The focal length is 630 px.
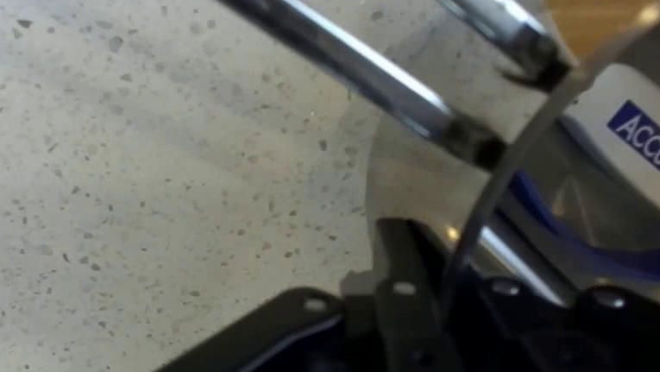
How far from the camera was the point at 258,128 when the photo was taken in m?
0.236

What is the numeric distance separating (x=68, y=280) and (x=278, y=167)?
9.3cm

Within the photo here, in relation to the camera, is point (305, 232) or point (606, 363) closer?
point (606, 363)

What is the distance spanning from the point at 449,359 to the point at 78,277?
18.4 centimetres

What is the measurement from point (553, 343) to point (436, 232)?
0.198 feet

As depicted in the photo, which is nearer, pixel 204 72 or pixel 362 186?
pixel 204 72

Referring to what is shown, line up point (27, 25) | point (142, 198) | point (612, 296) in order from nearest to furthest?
point (612, 296) < point (27, 25) < point (142, 198)

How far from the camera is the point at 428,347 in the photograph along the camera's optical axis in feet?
0.331

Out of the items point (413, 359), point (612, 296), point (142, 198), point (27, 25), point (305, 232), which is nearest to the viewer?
point (413, 359)

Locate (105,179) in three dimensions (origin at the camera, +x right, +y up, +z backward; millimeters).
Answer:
(-83, 3, -229)

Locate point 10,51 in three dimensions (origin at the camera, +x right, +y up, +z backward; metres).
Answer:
(-0.106, 0.045, -0.206)

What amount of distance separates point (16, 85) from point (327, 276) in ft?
0.457

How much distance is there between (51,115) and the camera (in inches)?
8.52

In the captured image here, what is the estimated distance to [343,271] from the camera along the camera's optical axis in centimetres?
26.7

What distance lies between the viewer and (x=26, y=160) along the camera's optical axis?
22.0cm

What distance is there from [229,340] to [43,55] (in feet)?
0.482

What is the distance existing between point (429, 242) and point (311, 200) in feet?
0.340

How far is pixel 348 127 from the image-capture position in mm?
244

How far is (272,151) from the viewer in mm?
241

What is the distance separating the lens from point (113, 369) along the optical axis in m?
0.259

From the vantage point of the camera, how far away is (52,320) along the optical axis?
245 millimetres

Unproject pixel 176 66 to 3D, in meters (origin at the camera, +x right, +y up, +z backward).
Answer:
(-0.054, 0.042, -0.221)

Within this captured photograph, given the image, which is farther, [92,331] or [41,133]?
[92,331]
